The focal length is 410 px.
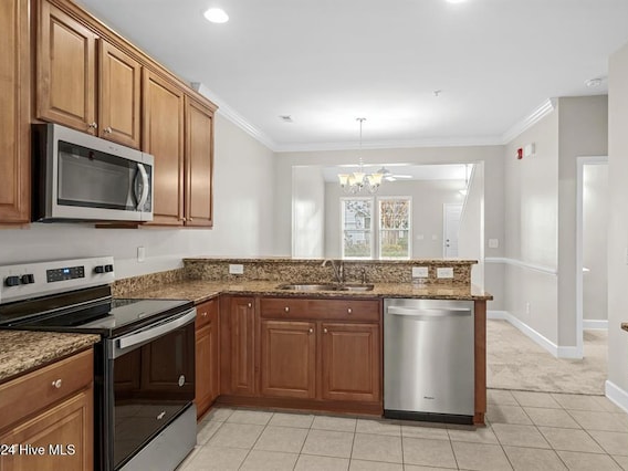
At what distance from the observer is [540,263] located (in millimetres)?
4622

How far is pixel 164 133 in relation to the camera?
276cm

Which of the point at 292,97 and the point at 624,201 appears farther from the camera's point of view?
the point at 292,97

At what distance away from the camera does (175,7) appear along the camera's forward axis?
2.57 metres

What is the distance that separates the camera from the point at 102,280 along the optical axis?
2503mm

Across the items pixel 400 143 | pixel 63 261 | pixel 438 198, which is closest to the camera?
pixel 63 261

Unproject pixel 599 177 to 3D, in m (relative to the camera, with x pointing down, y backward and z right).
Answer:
(-0.80, -5.50, 3.93)

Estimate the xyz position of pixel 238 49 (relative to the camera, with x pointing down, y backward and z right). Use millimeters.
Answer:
(-1415, -3127, -573)

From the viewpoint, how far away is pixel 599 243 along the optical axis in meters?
5.56

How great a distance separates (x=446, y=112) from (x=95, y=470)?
4.49m

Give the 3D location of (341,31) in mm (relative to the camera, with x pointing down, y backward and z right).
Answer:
(-1414, -2832, 190)

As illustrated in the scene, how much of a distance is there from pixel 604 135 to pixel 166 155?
165 inches

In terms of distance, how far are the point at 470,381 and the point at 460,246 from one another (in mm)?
4903

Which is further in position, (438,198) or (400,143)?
(438,198)

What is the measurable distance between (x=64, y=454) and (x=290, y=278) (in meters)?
2.14

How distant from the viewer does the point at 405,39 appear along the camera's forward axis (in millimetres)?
2927

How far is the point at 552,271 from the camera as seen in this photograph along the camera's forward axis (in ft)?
14.0

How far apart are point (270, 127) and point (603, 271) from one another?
4967 mm

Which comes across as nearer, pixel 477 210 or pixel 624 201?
pixel 624 201

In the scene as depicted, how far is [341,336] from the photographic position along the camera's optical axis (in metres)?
2.88

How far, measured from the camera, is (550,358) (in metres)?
4.19

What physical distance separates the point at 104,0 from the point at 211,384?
2.58 m

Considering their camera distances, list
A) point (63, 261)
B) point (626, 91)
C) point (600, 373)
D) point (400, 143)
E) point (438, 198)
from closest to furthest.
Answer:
point (63, 261), point (626, 91), point (600, 373), point (400, 143), point (438, 198)
